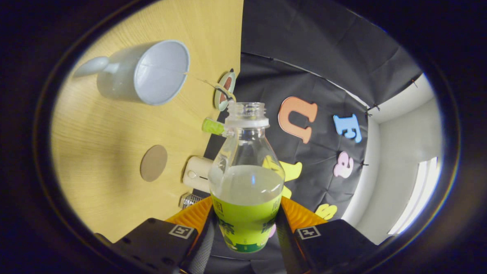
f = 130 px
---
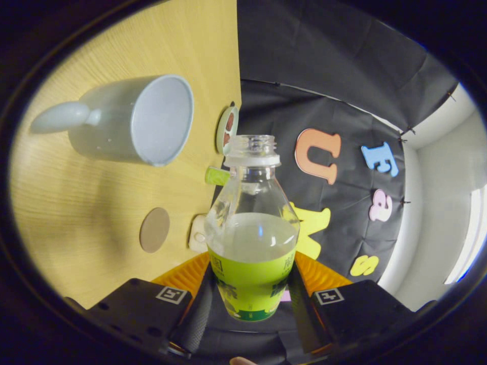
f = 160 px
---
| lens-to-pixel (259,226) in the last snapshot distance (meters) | 0.091 |
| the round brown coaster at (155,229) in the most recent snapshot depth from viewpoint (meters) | 0.318 |
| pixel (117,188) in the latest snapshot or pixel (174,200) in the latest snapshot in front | pixel (117,188) in the latest snapshot |
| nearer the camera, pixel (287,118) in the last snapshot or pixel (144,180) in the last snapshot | pixel (144,180) in the last snapshot |
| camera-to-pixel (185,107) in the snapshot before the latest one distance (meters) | 0.411 |
